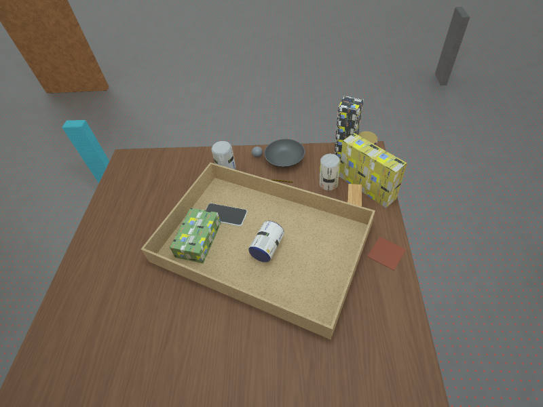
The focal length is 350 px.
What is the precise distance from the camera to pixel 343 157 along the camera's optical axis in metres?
1.201

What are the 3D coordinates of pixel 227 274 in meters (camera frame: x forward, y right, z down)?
(1.060, -0.132, 0.214)

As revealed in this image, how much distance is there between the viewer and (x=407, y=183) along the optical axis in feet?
7.303

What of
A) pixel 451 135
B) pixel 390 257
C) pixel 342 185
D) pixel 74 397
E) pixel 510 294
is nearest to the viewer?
pixel 74 397

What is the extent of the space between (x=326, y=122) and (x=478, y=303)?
1.581 meters

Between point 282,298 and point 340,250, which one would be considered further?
point 340,250

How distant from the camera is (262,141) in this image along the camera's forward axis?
2590 millimetres

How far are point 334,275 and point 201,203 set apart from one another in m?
0.528

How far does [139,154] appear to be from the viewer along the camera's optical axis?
1451 millimetres

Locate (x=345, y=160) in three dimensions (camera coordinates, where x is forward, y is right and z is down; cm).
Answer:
(120.3, 25.4, -14.7)

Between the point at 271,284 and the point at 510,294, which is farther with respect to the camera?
the point at 510,294

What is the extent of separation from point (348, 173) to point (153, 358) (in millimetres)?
832

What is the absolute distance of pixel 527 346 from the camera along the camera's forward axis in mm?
1563

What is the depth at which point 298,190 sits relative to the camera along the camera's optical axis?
1.164 meters

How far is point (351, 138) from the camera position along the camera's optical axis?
1162 millimetres

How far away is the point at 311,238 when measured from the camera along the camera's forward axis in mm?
1120

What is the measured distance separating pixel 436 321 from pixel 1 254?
96.42 inches
